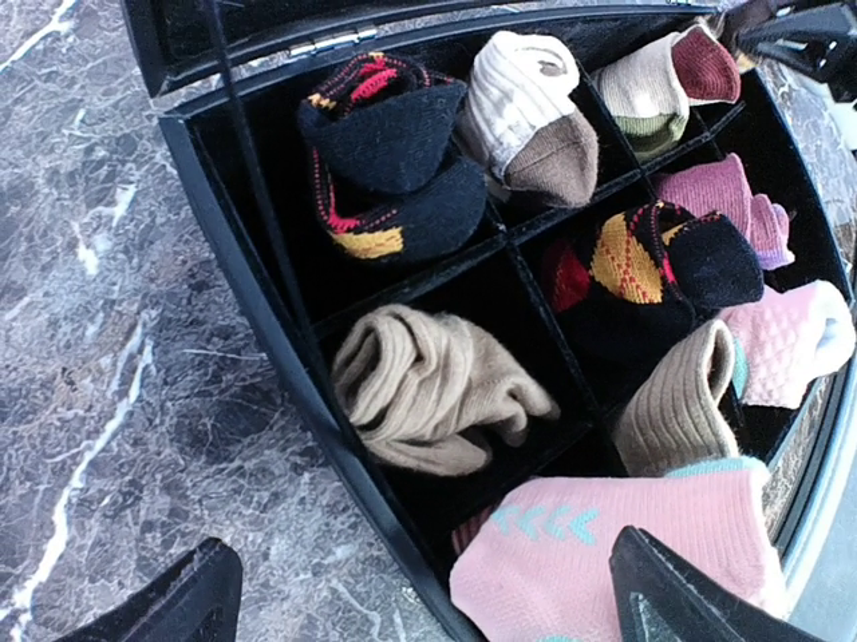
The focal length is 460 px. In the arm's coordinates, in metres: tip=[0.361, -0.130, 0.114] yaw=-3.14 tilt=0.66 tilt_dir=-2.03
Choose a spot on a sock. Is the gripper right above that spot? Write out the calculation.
Sock: pixel (796, 335)
Where the gripper would land: (398, 537)
Error right in the picture ≈ 0.189 m
Error up in the picture ≈ 0.057 m
Picture right, in the arm's axes = (cos(yaw), sin(yaw)) = (cos(-3.14), sin(-3.14)) = (-1.000, -0.002)
Picture up, in the arm's axes = (-sin(yaw), cos(yaw)) = (0.002, -1.000)
Move = error right × picture right + error up × picture up = 0.189 × (-1.000, -0.002) + 0.057 × (0.002, -1.000) = (-0.189, -0.057) m
New position = tip + move = (0.361, -0.130) + (-0.189, -0.057) = (0.172, -0.187) m
Distance to move = √((-0.189)² + (-0.057)²) = 0.197 m
Lined up (within 0.02 m)? 0.197 ≥ 0.02, so no
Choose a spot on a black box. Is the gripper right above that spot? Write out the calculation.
Black box: pixel (486, 284)
Where the gripper would land: (398, 537)
Error right in the picture ≈ 0.045 m
Error up in the picture ≈ 0.080 m
Picture right, in the arm's axes = (cos(yaw), sin(yaw)) = (cos(-3.14), sin(-3.14)) = (-1.000, -0.002)
Picture up, in the arm's axes = (-sin(yaw), cos(yaw)) = (0.002, -1.000)
Move = error right × picture right + error up × picture up = 0.045 × (-1.000, -0.002) + 0.080 × (0.002, -1.000) = (-0.045, -0.080) m
New position = tip + move = (0.361, -0.130) + (-0.045, -0.080) = (0.316, -0.210) m
Distance to move = √((-0.045)² + (-0.080)²) = 0.092 m
Lined up (within 0.02 m)? 0.092 ≥ 0.02, so no
